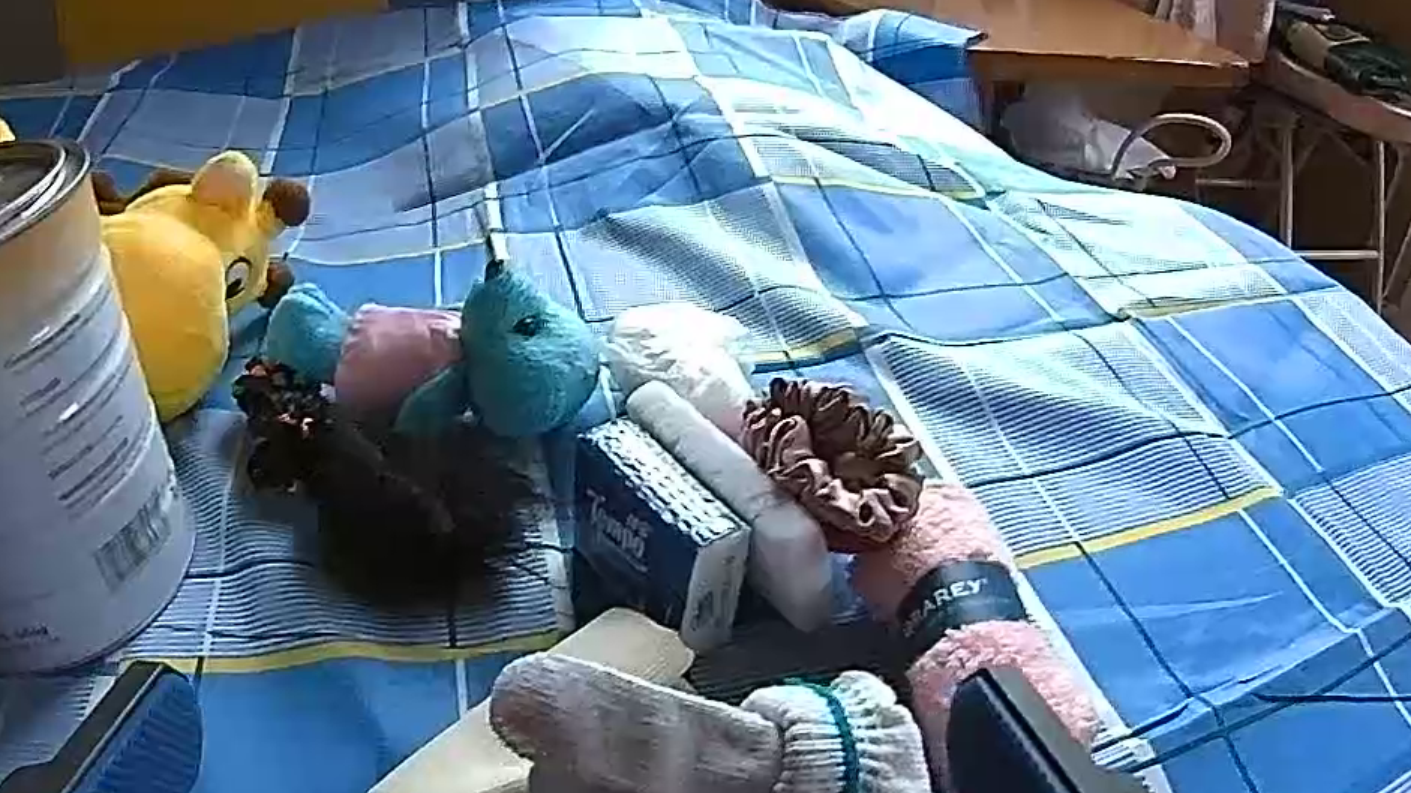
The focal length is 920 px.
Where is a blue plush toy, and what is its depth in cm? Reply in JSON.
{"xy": [519, 374], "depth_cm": 37.4}
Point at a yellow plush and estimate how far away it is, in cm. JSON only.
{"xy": [195, 239], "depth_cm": 39.3}
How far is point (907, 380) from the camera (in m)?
0.426
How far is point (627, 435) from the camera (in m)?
0.328
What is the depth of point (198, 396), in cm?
41.1
